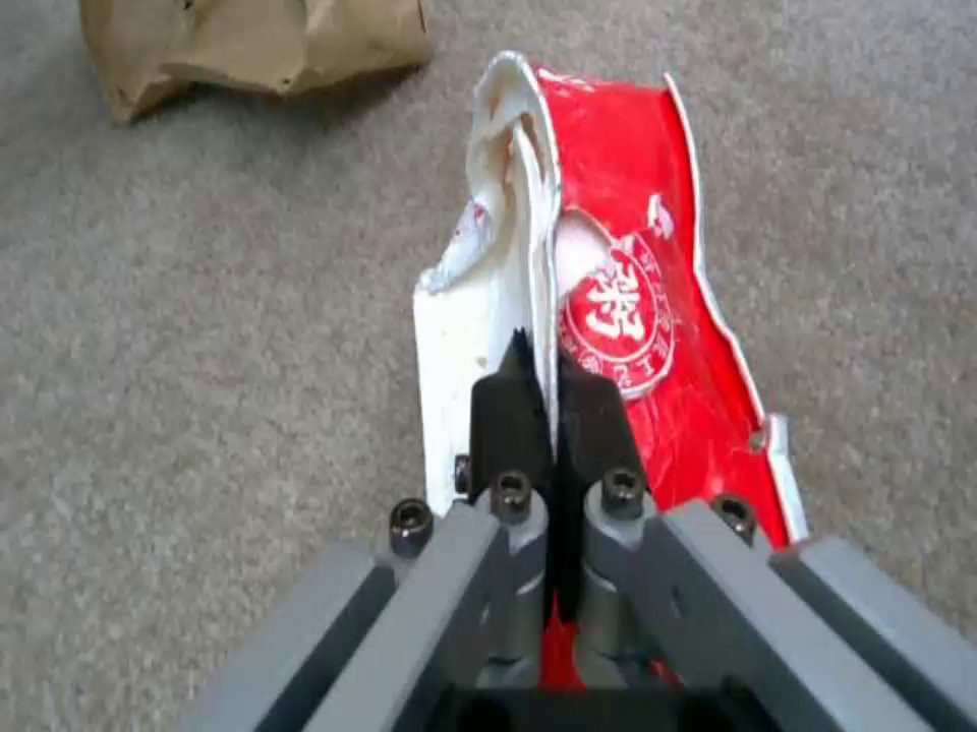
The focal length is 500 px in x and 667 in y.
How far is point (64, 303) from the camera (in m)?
0.189
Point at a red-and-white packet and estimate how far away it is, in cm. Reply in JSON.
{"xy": [622, 296], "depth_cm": 14.6}
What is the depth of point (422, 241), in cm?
19.1
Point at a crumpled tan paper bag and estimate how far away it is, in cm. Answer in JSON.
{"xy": [244, 42], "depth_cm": 20.4}
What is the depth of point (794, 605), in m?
0.063
